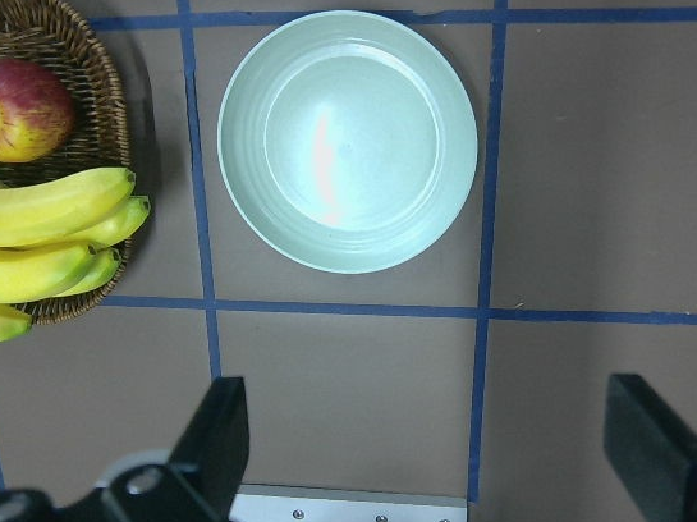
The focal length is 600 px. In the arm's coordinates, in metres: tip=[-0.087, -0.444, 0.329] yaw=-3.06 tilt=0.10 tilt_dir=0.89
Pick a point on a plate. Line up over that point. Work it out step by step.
Plate: pixel (348, 131)
Where the gripper would land: (436, 175)
Error right in the picture ≈ -0.067 m
Error up in the picture ≈ 0.035 m
Picture right, in the arm's axes = (cos(yaw), sin(yaw)) = (cos(-3.06), sin(-3.06)) = (-0.997, -0.082)
Picture up, in the arm's axes = (-sin(yaw), cos(yaw)) = (0.082, -0.997)
Move = error right × picture right + error up × picture up = -0.067 × (-0.997, -0.082) + 0.035 × (0.082, -0.997) = (0.070, -0.029) m
Goal = tip + move = (-0.087, -0.444) + (0.070, -0.029) = (-0.017, -0.473) m
Length of the move = √(0.070² + (-0.029)²) = 0.076 m
Lined up before moving (within 0.02 m)? 0.076 ≥ 0.02, so no
